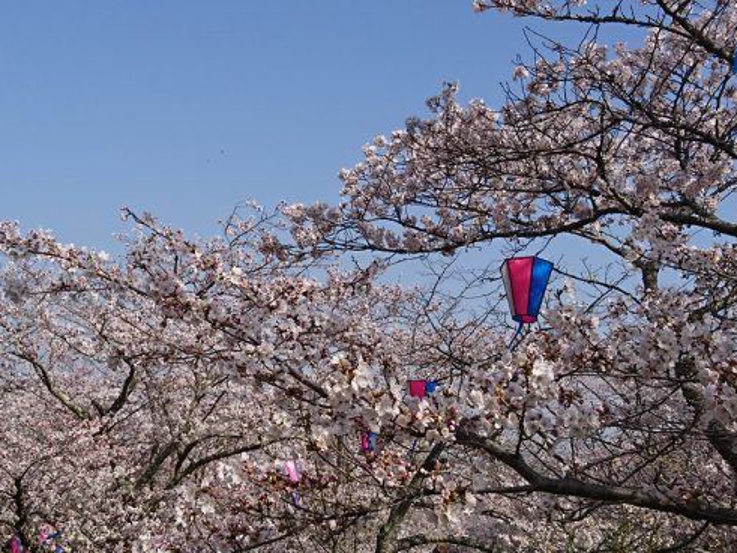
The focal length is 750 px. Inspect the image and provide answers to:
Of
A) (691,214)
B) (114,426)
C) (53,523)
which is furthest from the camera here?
(114,426)

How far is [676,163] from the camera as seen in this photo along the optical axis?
6.21 metres

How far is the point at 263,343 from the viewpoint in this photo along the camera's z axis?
3394 millimetres

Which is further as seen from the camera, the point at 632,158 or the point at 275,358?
the point at 632,158

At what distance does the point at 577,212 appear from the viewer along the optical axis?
5.82 metres

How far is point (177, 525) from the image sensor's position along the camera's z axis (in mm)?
6644

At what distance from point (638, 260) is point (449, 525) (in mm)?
1695

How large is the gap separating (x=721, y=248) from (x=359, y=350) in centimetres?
194

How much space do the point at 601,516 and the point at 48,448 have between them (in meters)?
7.08

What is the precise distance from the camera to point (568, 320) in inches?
138

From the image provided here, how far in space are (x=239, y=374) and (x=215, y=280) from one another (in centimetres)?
110

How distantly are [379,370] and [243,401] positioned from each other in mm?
8506

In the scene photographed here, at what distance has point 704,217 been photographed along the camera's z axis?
500 centimetres

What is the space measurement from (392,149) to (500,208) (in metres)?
1.25

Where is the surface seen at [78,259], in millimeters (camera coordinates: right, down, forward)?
(-1925, -113, 4960)

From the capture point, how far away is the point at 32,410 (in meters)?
13.2

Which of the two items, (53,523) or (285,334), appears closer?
(285,334)

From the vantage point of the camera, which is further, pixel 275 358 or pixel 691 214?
pixel 691 214

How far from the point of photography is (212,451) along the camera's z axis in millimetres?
10948

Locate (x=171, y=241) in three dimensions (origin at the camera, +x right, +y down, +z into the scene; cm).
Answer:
(-142, -25, 538)

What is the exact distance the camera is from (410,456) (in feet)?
11.3

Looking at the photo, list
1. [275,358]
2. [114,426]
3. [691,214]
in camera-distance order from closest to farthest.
[275,358] < [691,214] < [114,426]

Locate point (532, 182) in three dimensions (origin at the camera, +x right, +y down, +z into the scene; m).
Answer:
(1.30, -0.74, 5.96)
